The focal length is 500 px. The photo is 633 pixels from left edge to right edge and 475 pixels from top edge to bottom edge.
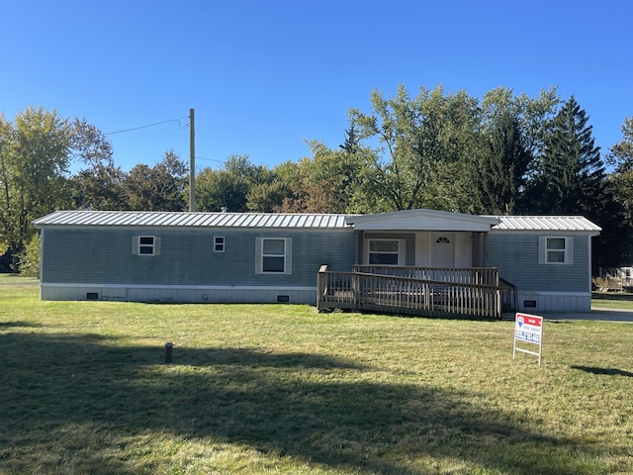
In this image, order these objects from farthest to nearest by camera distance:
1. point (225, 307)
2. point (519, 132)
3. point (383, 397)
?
point (519, 132), point (225, 307), point (383, 397)

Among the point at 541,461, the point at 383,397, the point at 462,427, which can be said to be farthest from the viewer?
the point at 383,397

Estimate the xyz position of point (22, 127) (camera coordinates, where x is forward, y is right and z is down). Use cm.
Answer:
(3600, -2114, -792)

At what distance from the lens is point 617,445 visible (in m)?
4.11

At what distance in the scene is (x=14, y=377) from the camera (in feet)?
19.6

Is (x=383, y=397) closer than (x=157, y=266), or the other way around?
(x=383, y=397)

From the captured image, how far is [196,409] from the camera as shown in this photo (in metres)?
4.92

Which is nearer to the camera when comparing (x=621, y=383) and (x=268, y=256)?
(x=621, y=383)

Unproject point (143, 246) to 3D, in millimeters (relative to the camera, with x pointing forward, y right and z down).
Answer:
(16469, -5673, 309)

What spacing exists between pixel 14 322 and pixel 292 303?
777 cm

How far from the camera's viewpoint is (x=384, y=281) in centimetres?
1346

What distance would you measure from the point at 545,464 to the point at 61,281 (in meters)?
16.2

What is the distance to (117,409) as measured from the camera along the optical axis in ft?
16.0

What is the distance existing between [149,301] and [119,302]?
0.91 metres

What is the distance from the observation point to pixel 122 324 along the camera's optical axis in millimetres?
10664

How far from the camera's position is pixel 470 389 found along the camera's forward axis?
5.66 meters

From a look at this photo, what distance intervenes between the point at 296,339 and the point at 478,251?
27.7 feet

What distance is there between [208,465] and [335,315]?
30.4 ft

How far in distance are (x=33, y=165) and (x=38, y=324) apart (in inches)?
1201

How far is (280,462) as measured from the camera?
3.72 metres

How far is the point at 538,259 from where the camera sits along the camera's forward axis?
15508 millimetres

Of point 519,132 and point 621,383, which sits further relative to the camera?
point 519,132

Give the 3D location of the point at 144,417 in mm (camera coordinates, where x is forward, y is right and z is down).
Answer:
(4684, -1604, 1678)
